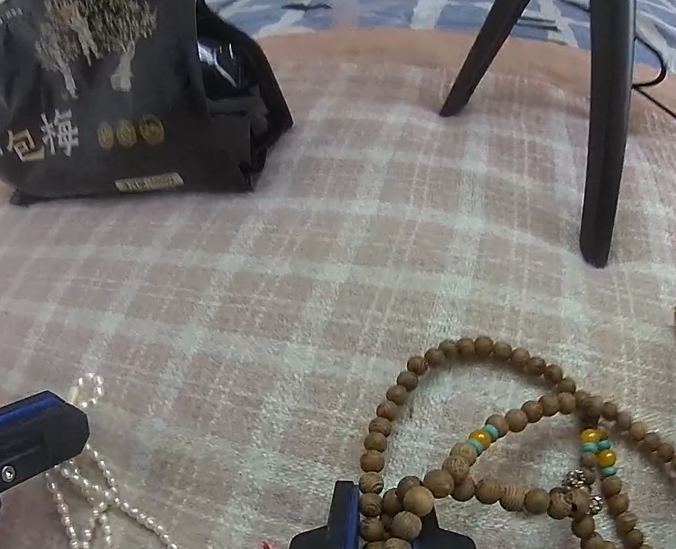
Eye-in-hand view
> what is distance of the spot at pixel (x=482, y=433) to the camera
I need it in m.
Estimated at 0.121 meters.
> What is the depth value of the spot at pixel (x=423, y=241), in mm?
It's 187 millimeters away.
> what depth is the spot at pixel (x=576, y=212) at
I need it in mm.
Its depth is about 193 millimeters.
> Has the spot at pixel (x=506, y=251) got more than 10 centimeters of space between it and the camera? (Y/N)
Y
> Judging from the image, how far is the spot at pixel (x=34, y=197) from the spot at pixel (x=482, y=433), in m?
~0.337 meters
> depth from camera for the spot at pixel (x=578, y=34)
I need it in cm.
The camera is 39.3 centimeters from the spot at pixel (x=578, y=34).
